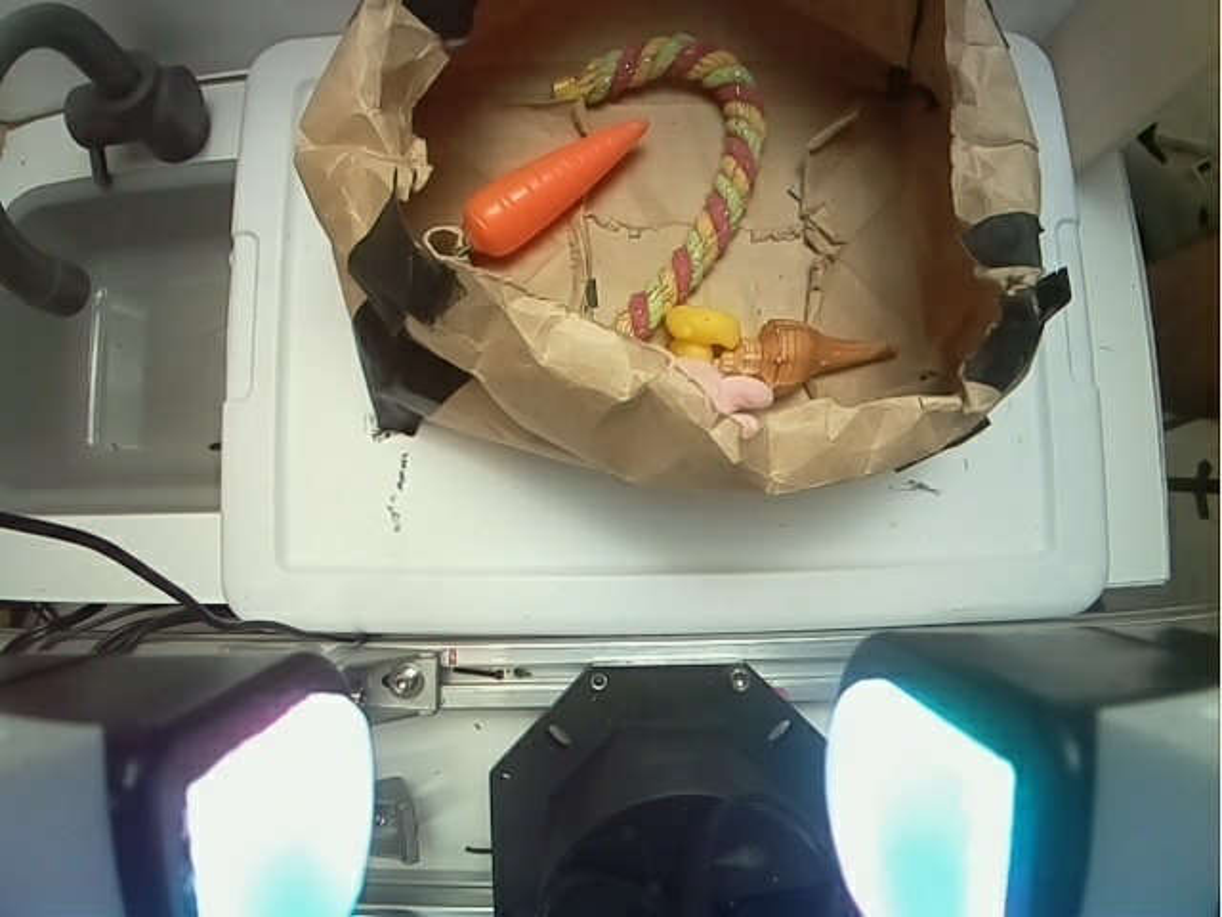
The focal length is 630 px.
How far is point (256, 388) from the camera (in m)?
0.300
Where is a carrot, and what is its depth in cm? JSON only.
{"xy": [524, 201], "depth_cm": 27.9}
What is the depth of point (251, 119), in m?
0.309
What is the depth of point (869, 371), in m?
0.290
